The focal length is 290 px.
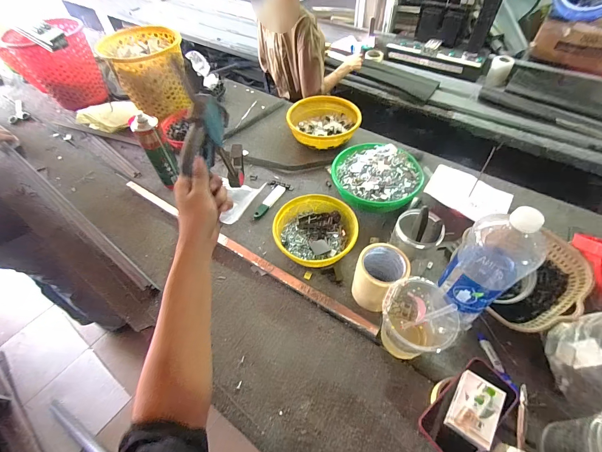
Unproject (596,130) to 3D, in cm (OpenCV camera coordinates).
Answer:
(104.4, -33.8, 101.6)

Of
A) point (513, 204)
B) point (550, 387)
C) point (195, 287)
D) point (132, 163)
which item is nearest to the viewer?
point (195, 287)

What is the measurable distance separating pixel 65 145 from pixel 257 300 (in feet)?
2.805

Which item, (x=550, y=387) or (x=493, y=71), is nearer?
(x=550, y=387)

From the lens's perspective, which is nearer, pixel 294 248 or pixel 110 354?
pixel 294 248

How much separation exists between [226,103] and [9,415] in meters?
1.732

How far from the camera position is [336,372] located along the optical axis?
0.528 meters

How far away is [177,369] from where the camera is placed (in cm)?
37.1

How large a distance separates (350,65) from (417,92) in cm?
30.4

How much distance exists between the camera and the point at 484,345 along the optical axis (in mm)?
533

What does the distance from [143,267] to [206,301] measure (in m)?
0.345

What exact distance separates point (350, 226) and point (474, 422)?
40.3 cm

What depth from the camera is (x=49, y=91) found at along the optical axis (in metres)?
0.983

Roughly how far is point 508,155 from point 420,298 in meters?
1.203

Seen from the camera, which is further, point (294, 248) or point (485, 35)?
point (485, 35)

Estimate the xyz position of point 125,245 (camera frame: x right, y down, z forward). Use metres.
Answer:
(-0.432, 0.049, 0.708)

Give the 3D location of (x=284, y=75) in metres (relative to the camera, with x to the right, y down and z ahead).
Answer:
(-0.070, -0.647, 1.240)

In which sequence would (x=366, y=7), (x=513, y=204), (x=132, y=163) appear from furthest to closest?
(x=366, y=7)
(x=132, y=163)
(x=513, y=204)

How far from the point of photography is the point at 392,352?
1.781 ft

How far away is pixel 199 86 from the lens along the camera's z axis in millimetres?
1004

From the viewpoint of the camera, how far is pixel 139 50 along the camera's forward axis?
87.1cm

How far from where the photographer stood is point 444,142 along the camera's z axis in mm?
1403

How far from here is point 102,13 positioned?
2.084m
